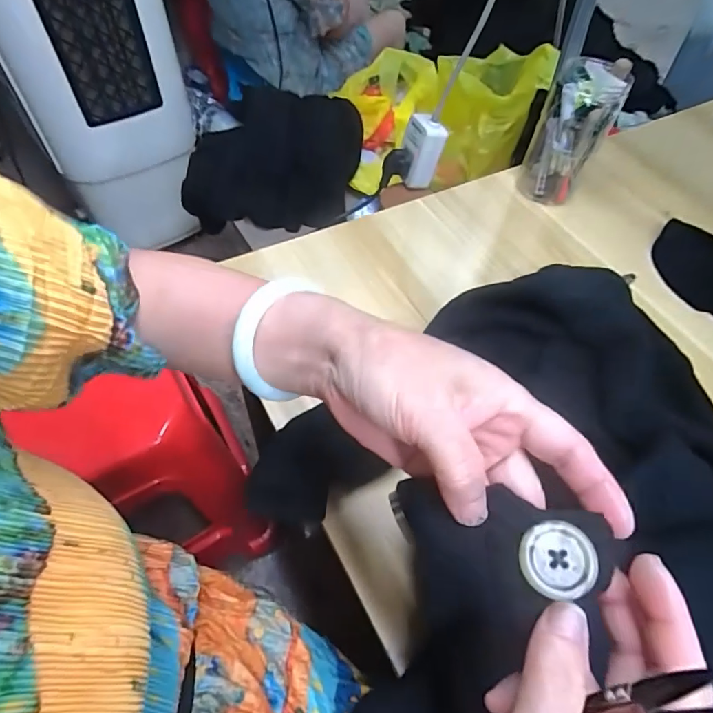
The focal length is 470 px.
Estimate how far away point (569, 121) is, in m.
0.56
